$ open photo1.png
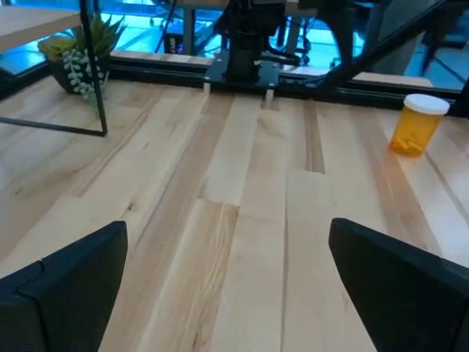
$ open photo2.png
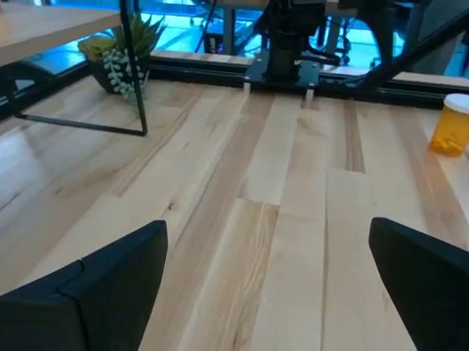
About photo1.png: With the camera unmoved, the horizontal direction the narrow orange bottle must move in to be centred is left.
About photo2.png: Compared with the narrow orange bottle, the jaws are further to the left in the image.
